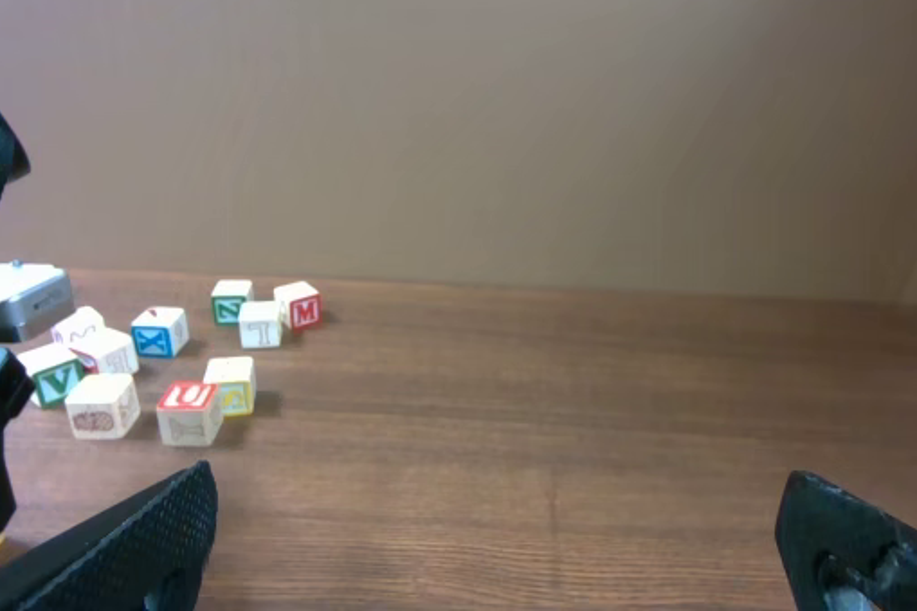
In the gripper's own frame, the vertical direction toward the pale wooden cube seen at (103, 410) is down.
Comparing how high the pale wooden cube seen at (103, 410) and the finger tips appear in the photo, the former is higher.
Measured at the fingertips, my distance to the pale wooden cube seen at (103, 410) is 374 millimetres.
